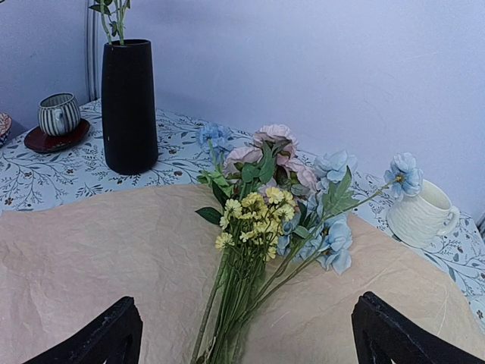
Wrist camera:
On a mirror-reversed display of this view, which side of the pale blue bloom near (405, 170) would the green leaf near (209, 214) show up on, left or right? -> right
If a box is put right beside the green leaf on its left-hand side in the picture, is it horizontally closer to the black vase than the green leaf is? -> yes
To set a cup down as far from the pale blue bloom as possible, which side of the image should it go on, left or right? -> left
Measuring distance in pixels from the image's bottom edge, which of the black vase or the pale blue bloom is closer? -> the pale blue bloom
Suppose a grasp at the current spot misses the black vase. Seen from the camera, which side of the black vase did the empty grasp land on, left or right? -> right
